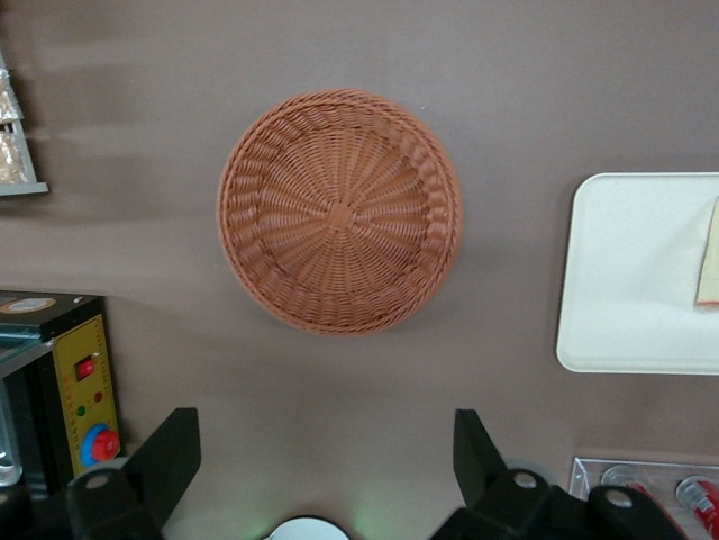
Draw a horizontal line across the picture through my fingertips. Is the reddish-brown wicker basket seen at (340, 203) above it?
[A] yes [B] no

[A]

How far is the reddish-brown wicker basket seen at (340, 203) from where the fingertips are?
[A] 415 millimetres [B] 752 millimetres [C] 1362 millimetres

[A]

